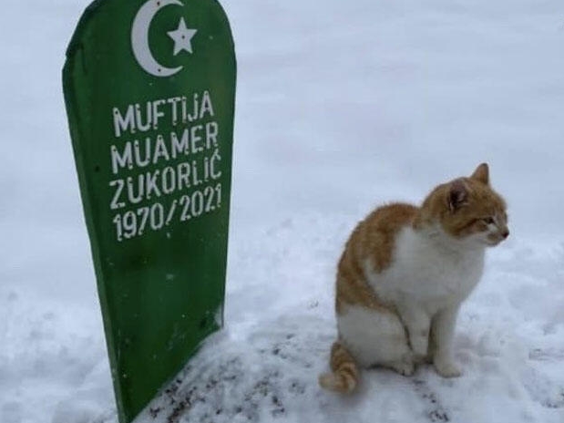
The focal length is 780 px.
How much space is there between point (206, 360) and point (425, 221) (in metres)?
1.10

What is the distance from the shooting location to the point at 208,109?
2.77 meters

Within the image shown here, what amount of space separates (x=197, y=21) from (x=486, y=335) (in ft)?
5.11

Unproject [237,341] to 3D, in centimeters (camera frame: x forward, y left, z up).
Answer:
(316, 18, -53)

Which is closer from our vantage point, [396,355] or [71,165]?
[396,355]

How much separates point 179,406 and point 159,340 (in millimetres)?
259

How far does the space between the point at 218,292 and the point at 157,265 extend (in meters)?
0.42

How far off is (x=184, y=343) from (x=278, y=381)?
42 centimetres

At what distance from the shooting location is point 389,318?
104 inches

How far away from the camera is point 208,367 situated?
3.03 meters

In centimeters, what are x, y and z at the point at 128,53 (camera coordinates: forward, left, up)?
(242, 47, 49)

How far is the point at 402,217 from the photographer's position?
105 inches

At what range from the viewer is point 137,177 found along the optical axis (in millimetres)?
2573

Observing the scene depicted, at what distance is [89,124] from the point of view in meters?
2.37

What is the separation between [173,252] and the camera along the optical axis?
111 inches

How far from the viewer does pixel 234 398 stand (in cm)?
282

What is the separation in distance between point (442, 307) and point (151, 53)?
127 cm

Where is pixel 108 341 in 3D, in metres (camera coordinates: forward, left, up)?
(2.69, 0.60, -0.45)

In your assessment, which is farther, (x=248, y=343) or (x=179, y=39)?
(x=248, y=343)

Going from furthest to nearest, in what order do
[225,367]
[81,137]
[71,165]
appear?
[71,165] → [225,367] → [81,137]

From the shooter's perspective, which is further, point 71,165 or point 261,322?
point 71,165

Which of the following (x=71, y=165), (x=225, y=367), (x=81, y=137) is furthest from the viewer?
(x=71, y=165)

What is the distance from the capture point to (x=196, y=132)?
2.75m
